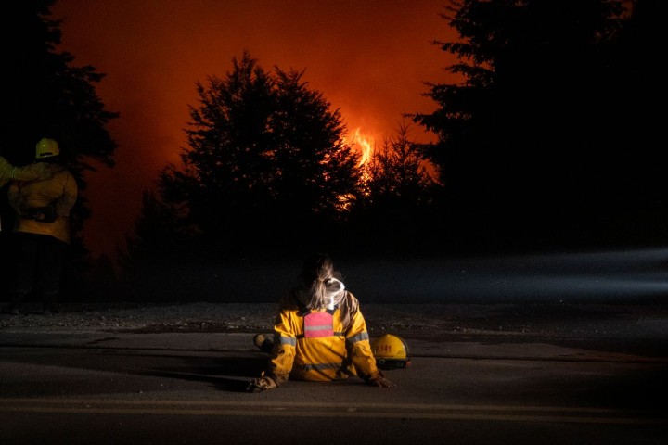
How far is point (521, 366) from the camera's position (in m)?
8.06

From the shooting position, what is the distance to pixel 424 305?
1509cm

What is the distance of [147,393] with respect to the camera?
6.64 meters

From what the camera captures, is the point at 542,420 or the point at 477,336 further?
the point at 477,336

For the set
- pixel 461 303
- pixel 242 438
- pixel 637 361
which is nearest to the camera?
pixel 242 438

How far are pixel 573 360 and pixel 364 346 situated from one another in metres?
2.76

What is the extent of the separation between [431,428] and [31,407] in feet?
9.23

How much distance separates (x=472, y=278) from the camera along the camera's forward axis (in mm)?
25922

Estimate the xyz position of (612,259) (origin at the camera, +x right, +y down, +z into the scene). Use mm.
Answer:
(8184, 1076, 25297)

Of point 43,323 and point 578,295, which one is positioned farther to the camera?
point 578,295

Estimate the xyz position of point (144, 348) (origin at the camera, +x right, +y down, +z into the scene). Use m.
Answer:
(-2.08, 1.38, 9.46)

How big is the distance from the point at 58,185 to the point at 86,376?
18.7 ft

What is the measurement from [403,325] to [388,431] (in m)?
6.75

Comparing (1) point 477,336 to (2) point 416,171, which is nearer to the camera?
(1) point 477,336

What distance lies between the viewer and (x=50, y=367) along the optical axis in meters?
7.93

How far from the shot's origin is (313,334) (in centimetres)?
683

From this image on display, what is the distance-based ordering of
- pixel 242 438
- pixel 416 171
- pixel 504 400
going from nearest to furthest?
pixel 242 438 < pixel 504 400 < pixel 416 171

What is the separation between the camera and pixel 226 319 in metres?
12.8

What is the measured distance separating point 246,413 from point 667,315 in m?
9.35

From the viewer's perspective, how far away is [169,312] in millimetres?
13797

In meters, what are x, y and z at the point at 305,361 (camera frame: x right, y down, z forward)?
(-0.23, 1.12, 6.96)

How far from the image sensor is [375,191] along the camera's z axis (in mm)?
46250

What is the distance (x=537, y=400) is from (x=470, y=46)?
26.6 meters
